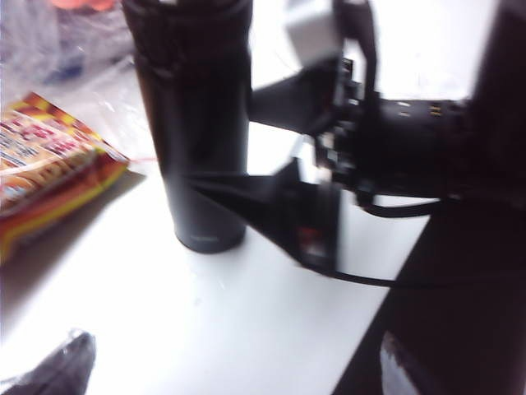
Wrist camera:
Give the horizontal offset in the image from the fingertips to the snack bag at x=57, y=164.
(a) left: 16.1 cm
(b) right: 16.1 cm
(a) left: 16.1 cm
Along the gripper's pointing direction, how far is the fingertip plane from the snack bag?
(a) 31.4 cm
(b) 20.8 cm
(b) 20.8 cm
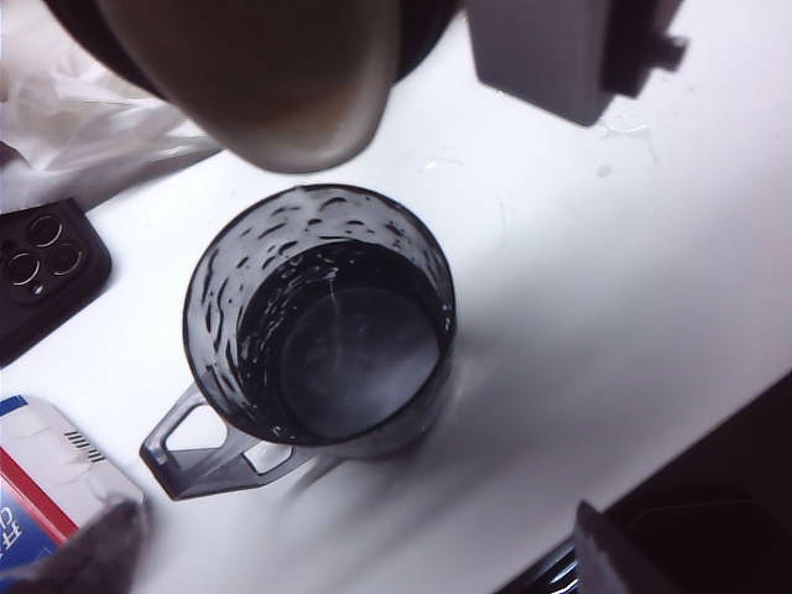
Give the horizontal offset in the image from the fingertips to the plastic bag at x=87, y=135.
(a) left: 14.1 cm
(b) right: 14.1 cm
(a) left: 14.1 cm
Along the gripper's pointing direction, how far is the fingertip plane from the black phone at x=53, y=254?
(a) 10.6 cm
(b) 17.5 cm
(b) 17.5 cm
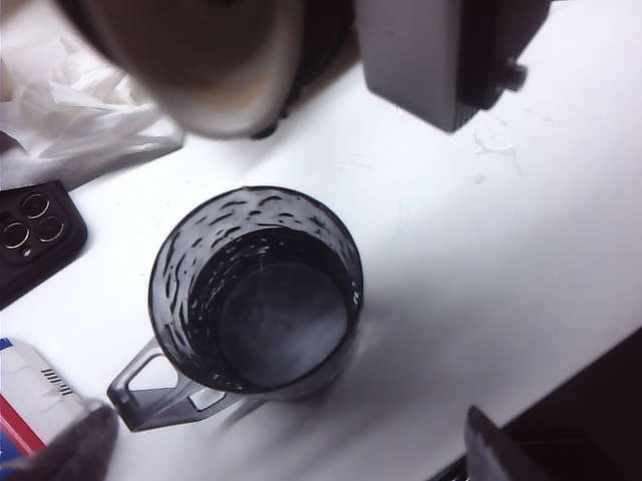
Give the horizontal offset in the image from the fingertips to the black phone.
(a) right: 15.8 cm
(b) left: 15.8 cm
(b) left: 15.8 cm
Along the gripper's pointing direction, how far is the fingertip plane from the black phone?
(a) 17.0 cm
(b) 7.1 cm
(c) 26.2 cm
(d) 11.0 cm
(a) 17.0 cm
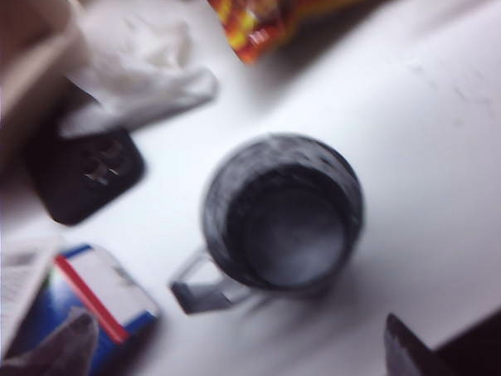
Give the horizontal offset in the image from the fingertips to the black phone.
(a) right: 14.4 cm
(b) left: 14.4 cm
(b) left: 14.4 cm
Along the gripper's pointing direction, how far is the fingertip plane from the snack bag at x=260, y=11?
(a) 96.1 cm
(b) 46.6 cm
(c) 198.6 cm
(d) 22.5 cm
(d) 22.5 cm
